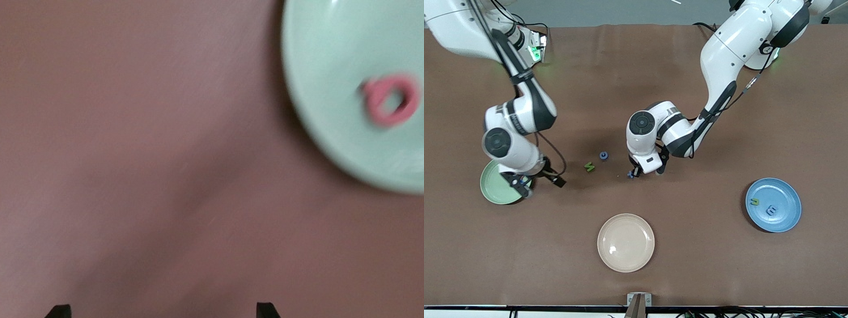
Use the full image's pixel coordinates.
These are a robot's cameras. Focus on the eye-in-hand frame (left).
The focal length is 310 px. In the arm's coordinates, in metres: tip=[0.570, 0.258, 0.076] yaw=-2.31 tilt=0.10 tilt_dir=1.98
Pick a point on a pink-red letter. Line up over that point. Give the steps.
Pink-red letter: pixel (391, 98)
Going straight down, the gripper lands at: (173, 251)
Offset right in the image ≈ 0.150 m
Offset up in the image ≈ 0.111 m
Image right, in the arm's axes = (cos(yaw), sin(yaw)) = (cos(-2.31), sin(-2.31)) = (-0.674, -0.739)
Image up, in the arm's axes = (-sin(yaw), cos(yaw)) = (0.739, -0.674)
Move = offset right × image right + offset up × image up = 0.150 × (-0.674, -0.739) + 0.111 × (0.739, -0.674) = (-0.019, -0.186) m
New position = tip + move = (0.570, 0.258) + (-0.019, -0.186) = (0.551, 0.072) m
Length of the move = √((-0.019)² + (-0.186)²) = 0.187 m
Lined up to begin with (within 0.02 m)? 0.187 ≥ 0.02, so no
